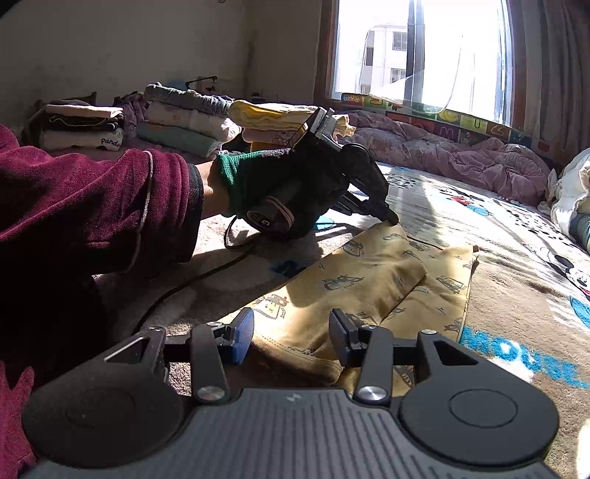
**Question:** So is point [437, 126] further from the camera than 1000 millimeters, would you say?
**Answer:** yes

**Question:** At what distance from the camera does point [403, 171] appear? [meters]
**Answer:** 1.129 meters

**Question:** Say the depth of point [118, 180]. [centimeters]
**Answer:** 18.0 centimeters

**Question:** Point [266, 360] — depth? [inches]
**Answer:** 6.5 inches

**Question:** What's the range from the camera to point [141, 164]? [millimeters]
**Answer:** 198 millimeters

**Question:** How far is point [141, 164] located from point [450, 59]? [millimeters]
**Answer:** 1959 millimeters

